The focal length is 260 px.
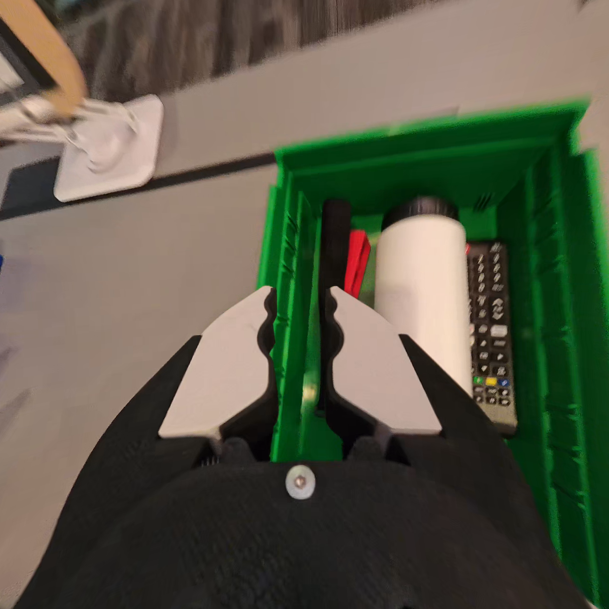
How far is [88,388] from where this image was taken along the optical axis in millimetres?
360

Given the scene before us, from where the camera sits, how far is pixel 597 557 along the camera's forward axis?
0.445 ft

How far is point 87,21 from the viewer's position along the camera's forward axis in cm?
208.2

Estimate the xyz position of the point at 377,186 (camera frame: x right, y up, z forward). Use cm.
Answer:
(6.9, 11.1, 24.1)

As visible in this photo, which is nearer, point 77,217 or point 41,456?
point 41,456

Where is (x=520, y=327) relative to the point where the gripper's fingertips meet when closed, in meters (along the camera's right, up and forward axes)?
(0.175, -0.025, 0.060)

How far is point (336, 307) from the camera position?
0.361ft

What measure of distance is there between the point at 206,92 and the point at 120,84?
211.7cm

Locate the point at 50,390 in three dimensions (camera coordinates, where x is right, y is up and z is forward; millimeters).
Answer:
(-377, -127, 379)

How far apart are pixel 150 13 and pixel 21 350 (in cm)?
265.0

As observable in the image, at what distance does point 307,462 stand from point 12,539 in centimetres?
56.2

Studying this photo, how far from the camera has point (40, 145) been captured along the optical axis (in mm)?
522

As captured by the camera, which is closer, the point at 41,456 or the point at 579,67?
the point at 579,67

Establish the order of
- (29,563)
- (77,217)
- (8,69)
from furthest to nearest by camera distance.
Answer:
(77,217) → (29,563) → (8,69)

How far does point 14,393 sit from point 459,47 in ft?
2.553

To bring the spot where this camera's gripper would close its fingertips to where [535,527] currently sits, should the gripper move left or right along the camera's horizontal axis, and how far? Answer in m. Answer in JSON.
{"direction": "right", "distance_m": 0.044}

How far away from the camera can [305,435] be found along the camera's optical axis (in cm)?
26.1

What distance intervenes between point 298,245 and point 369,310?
0.532 ft

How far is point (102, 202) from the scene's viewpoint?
431 mm

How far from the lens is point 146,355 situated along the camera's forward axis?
344 millimetres

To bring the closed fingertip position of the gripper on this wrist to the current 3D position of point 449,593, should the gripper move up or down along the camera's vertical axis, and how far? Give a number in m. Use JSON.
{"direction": "down", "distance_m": 0.050}

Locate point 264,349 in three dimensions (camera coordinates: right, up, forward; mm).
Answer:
(-15, -17, 96)

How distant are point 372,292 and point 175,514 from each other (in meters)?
0.248

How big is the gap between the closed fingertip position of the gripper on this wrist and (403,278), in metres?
0.095

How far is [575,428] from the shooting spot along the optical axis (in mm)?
151

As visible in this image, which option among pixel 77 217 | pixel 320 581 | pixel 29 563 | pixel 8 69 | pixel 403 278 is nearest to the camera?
pixel 320 581

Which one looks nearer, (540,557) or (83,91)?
(540,557)
